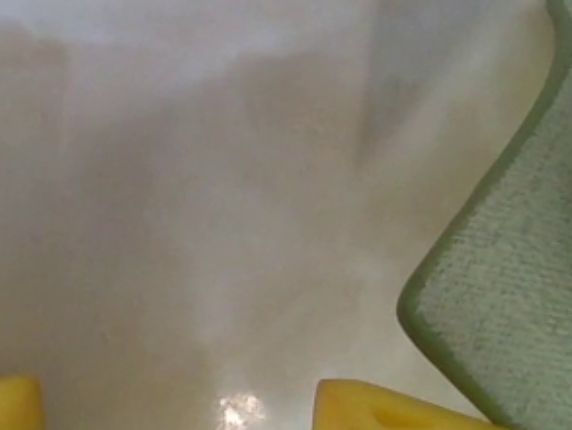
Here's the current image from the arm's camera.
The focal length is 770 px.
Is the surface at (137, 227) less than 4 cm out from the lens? No
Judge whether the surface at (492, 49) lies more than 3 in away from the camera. Yes
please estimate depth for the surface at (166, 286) The z-distance from the camera to the surface at (166, 286) is 10.2 cm.
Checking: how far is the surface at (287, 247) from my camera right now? The z-distance from the camera to the surface at (287, 247) is 11.2 cm.
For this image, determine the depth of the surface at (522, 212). The surface at (522, 212) lies at roughly 12.8 cm from the camera.
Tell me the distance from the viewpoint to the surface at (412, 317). In camera coordinates, the surface at (412, 317) has a depth of 12.1 cm.
